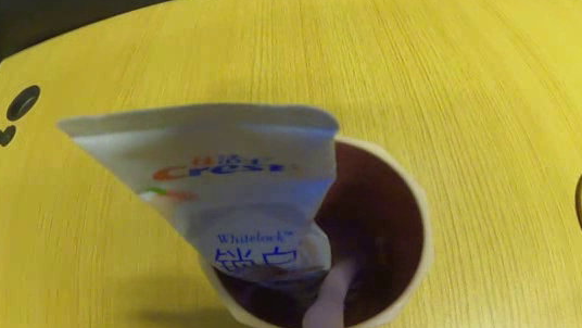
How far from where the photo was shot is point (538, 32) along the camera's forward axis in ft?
0.913

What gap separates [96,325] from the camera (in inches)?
7.42

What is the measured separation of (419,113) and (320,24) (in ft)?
0.465

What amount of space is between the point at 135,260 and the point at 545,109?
34.0cm

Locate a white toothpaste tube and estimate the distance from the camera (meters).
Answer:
(236,176), 0.067 meters

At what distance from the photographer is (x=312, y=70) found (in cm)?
27.4

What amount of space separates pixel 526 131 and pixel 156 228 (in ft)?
0.921

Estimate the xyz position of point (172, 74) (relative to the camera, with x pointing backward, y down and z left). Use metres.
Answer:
(-0.294, -0.092, 0.108)

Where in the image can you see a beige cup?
(418, 226)

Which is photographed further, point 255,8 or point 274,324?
point 255,8

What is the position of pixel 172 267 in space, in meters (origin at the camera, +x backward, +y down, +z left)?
(-0.205, 0.074, 0.077)

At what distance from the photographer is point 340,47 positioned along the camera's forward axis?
28.5 cm

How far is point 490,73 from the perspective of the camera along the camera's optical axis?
0.832 ft

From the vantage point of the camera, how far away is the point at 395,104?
24.7cm

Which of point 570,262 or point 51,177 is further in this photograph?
point 51,177

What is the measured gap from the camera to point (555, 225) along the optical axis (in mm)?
183

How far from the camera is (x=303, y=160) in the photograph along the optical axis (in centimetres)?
6.4

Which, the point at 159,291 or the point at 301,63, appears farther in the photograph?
the point at 301,63

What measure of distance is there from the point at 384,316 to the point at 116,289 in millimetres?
185

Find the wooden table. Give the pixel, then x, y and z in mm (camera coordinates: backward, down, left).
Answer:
(496, 68), at (-255, -98, -176)
